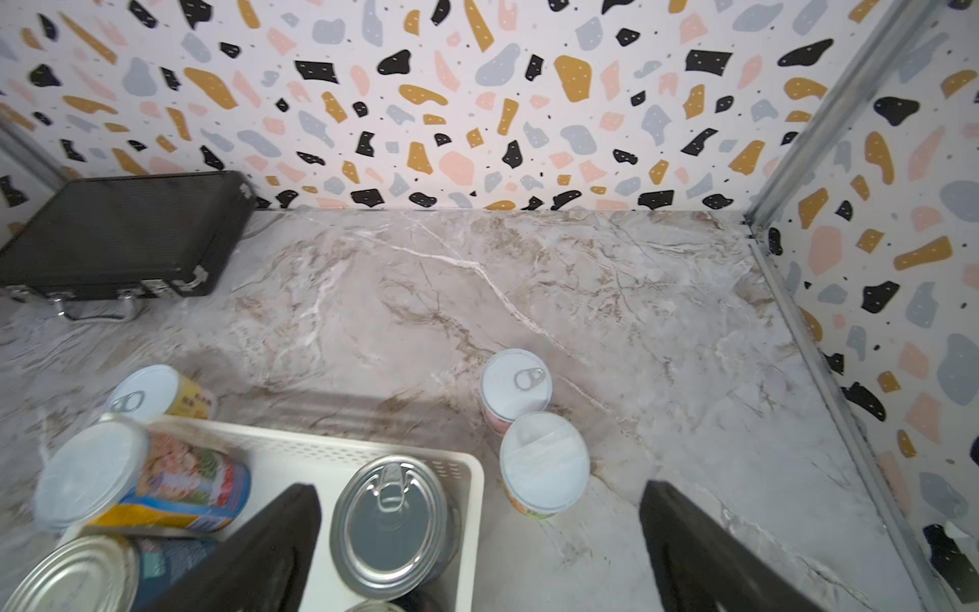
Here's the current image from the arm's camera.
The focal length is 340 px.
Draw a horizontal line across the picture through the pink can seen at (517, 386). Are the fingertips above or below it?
below

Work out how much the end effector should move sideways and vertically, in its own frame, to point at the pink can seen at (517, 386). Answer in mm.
right by 33 / down by 141

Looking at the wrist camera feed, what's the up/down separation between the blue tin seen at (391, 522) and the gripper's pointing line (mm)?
down by 159

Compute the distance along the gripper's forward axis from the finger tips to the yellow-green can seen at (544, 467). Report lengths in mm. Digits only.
139

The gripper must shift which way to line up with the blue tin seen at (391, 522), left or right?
left

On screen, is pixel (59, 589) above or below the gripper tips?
below

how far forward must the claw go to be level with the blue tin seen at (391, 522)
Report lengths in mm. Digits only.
96

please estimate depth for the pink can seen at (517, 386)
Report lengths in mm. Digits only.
355

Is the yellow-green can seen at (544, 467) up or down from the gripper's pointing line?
down

